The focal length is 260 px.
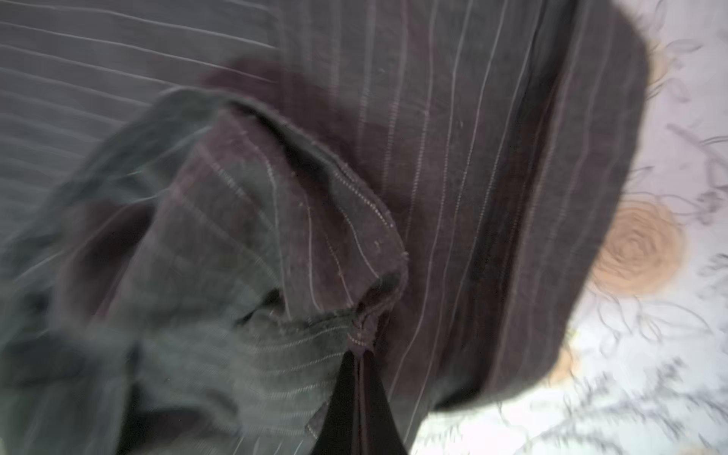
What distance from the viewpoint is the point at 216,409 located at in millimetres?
131

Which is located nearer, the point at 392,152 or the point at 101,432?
the point at 392,152

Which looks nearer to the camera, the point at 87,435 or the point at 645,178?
the point at 645,178

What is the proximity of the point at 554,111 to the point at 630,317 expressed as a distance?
0.088 meters

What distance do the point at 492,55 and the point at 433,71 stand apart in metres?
0.022

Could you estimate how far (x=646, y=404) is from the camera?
0.111m

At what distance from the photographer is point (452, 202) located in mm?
108

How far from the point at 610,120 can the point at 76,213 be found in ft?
0.793

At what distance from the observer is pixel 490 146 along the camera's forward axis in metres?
0.104

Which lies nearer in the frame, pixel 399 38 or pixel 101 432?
pixel 399 38

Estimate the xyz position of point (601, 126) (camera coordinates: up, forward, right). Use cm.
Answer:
(3.4, 9.7, 9.2)

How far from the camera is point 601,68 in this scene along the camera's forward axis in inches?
3.72

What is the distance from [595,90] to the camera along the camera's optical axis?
0.095 m

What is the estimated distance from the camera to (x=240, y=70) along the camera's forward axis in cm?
11.5

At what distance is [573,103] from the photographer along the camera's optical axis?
0.095 meters

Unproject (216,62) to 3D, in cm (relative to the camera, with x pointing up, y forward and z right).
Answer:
(6.8, 11.7, -6.6)

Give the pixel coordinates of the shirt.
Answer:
(276, 220)

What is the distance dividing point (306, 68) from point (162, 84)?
74mm
